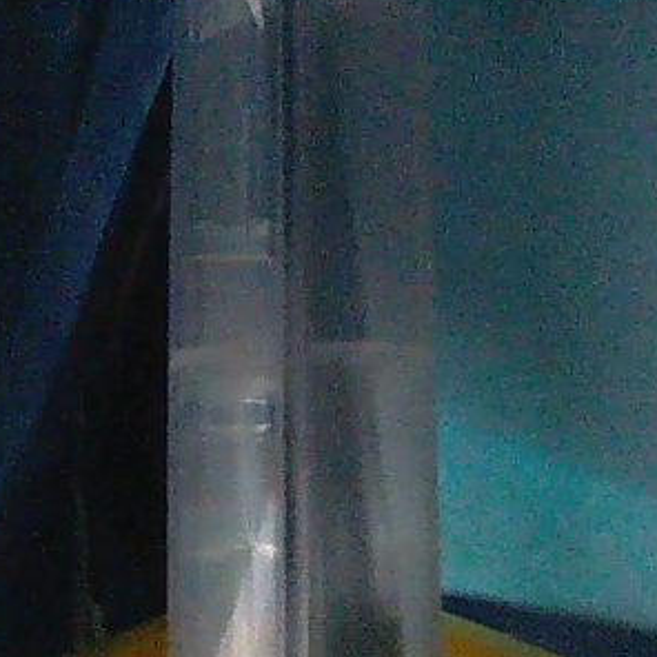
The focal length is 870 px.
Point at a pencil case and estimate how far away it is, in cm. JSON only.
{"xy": [291, 234], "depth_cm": 6.2}
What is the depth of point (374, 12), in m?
0.065
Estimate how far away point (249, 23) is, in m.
0.064
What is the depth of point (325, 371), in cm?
6.0
